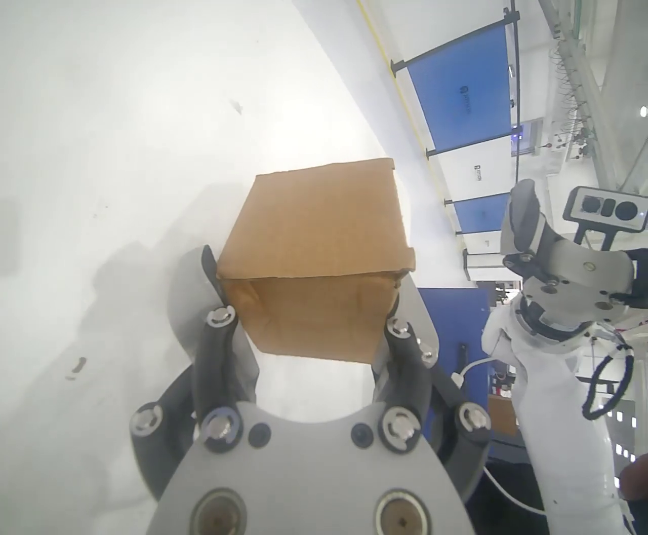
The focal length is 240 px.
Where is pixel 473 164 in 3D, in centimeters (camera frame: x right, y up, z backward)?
(238.2, 154.2, -352.9)

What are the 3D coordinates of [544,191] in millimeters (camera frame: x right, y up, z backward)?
(5438, 1796, -5388)

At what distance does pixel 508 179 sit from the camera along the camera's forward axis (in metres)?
3.595

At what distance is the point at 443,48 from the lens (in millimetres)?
2245

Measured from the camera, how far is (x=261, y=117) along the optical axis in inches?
8.55

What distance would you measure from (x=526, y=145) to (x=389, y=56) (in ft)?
14.979

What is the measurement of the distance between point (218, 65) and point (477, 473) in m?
0.274

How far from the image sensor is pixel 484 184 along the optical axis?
12.626ft

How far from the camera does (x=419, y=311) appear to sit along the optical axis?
108 millimetres

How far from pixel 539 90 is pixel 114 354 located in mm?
6514

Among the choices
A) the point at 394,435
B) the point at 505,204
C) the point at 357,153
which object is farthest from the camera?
the point at 505,204

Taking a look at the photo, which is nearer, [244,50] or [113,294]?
[113,294]

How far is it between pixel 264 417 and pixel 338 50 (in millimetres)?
2259

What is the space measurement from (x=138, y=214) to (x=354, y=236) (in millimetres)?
127

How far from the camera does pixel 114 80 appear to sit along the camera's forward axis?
12.8cm

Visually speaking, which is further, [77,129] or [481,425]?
[77,129]

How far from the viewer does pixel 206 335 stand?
0.086 meters

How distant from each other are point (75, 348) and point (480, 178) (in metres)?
4.791

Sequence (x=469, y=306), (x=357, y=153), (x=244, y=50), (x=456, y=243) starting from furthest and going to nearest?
1. (x=456, y=243)
2. (x=469, y=306)
3. (x=357, y=153)
4. (x=244, y=50)

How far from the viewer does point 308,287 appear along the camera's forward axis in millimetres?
95

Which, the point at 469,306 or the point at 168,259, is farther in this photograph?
the point at 469,306

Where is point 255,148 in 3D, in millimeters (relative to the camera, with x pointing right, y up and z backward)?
(-52, 104, -210)

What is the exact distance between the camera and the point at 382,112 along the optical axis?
226.9 cm
